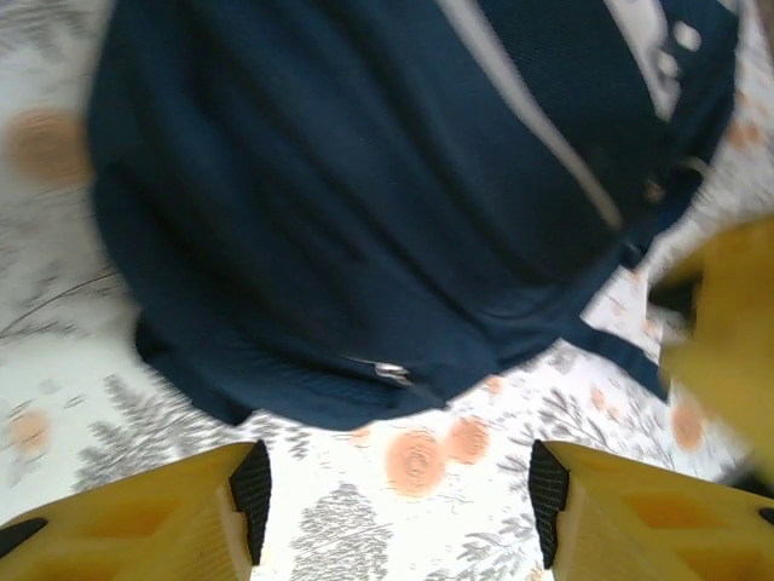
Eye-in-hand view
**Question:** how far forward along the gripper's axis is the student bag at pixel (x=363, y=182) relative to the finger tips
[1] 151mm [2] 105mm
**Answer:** 2

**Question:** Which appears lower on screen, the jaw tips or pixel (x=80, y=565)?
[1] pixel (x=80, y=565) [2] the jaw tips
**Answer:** 1

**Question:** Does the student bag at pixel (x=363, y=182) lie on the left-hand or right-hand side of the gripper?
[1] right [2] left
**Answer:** 2

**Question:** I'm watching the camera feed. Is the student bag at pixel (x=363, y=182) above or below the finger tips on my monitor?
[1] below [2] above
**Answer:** 2

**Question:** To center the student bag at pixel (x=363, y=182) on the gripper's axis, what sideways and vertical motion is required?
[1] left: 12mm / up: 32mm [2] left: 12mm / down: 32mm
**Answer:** 1

